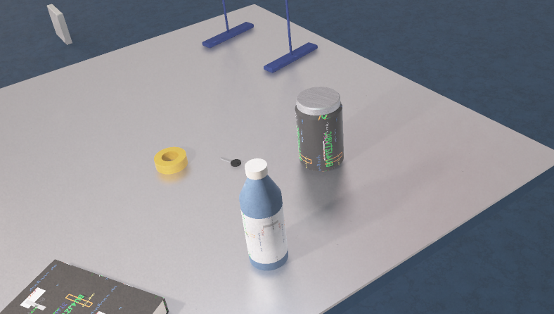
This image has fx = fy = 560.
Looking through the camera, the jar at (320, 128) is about 0.946 meters away.
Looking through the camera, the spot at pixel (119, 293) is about 0.780 meters away.
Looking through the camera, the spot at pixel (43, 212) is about 0.986 meters away.
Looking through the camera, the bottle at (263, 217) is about 0.768 meters away.
